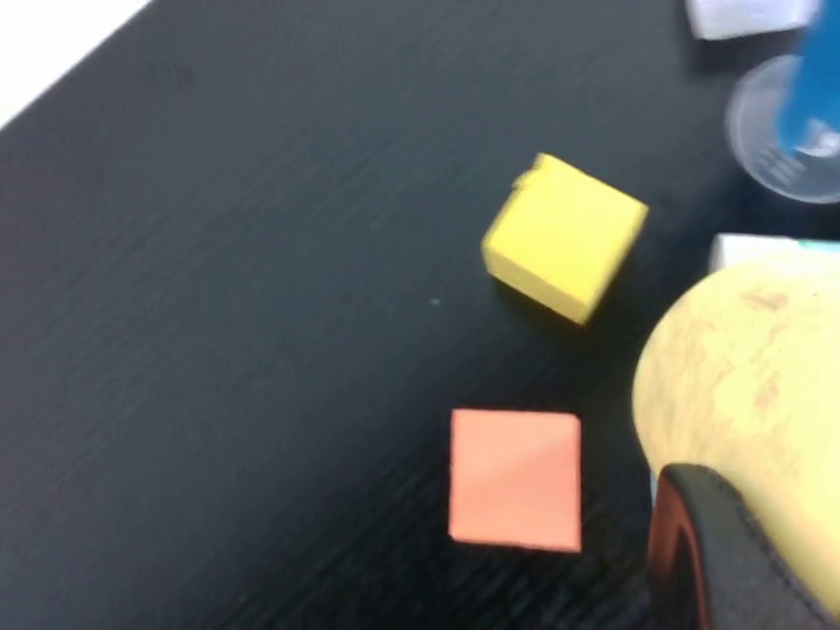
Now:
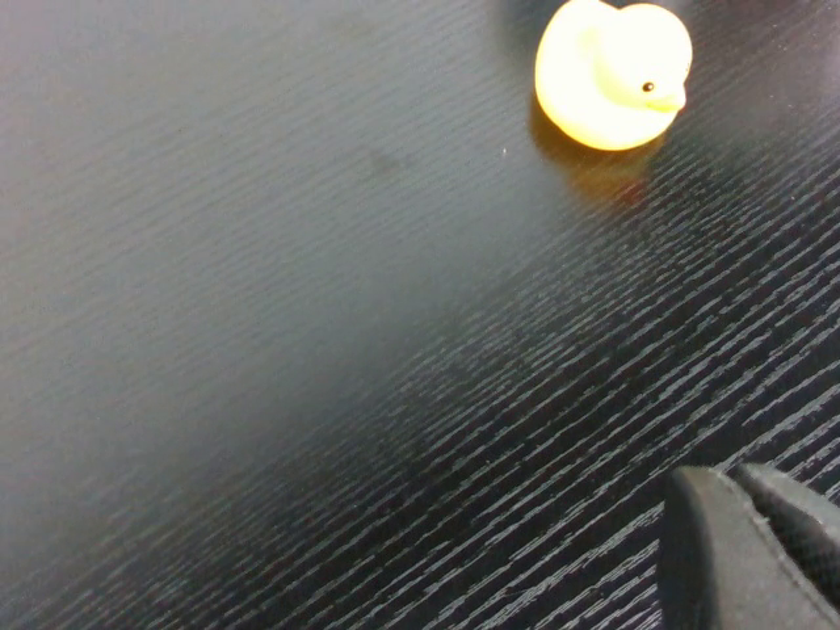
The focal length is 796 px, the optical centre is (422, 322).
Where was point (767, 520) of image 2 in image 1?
on the gripper
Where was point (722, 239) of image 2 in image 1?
out of view
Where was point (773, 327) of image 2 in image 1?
out of view
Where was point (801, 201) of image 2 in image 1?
out of view
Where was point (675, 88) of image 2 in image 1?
out of view
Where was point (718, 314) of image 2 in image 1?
out of view
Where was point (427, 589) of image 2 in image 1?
out of view
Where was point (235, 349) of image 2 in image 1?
out of view
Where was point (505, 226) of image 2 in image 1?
out of view
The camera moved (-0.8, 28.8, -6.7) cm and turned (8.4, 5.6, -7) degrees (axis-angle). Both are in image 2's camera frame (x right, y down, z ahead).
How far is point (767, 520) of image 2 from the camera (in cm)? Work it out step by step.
Match in image 1: it moves with the camera, so can't triangulate
Depth ≈ 9.6 cm
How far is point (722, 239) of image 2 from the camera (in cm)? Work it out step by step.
Match in image 1: out of view, so can't triangulate
Depth ≈ 26.2 cm
